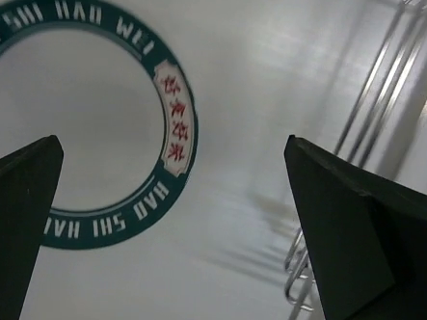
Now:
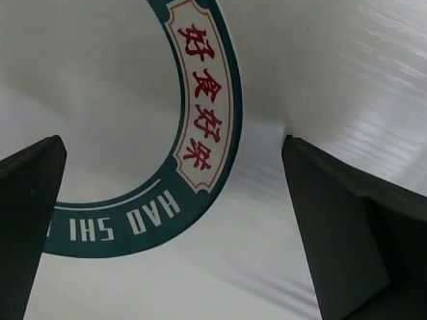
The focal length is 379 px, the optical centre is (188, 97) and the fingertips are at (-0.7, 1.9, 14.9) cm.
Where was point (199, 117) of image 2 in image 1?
[175, 128]
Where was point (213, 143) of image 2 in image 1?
[184, 141]
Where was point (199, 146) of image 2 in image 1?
[176, 147]
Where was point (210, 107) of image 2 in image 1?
[180, 120]
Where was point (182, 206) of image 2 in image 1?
[170, 189]
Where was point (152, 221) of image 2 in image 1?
[151, 206]
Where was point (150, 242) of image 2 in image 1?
[150, 221]
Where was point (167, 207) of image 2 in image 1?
[160, 193]
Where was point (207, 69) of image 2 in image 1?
[177, 99]
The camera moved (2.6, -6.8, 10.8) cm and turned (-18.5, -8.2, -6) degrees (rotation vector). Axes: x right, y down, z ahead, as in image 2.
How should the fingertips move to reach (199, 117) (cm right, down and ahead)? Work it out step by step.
Same point in image 1: (175, 128)
Lens distortion: small
With the camera's turn undone = (175, 128) rotated by (18.5, 8.2, 6) degrees = (234, 5)
Shift in y = 5 - 117 = -112 px
Pixels from centre = 5 - 97 = -92 px
Depth = (focal length × move down - pixels from centre × move ahead) / shift = (379 × (-6.8) - (-92) × 10.8) / (-112) = (-2577.2 - (-993.6)) / (-112) = -1583.6 / (-112) = 14.1 cm
Right of the camera = (x - centre x) × depth / focal length = (199 - 188) × 14.1 / 379 = 0.4 cm
Down from the camera = (y - centre y) × depth / focal length = (117 - 97) × 14.1 / 379 = 0.7 cm
Offset = (right, down, depth) - fingertips = (0.4, 0.7, 14.1) - (-0.7, 1.9, 14.9) = (1.1, -1.2, -0.8) cm
If I closed now, would that point be between the fingertips? maybe
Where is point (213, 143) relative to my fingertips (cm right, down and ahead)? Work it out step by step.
Same point in image 1: (184, 141)
Lens distortion: small
With the camera's turn undone = (184, 141) rotated by (18.5, 8.2, 6) degrees = (241, 19)
Shift in y = 19 - 143 = -124 px
Pixels from centre = 19 - 97 = -78 px
Depth = (focal length × move down - pixels from centre × move ahead) / shift = (379 × (-6.8) - (-78) × 10.8) / (-124) = (-2577.2 - (-842.4)) / (-124) = -1734.8 / (-124) = 14.0 cm
Right of the camera = (x - centre x) × depth / focal length = (213 - 188) × 14.0 / 379 = 0.9 cm
Down from the camera = (y - centre y) × depth / focal length = (143 - 97) × 14.0 / 379 = 1.7 cm
Offset = (right, down, depth) - fingertips = (0.9, 1.7, 14.0) - (-0.7, 1.9, 14.9) = (1.6, -0.2, -0.9) cm
If I closed now, would that point be between the fingertips? yes
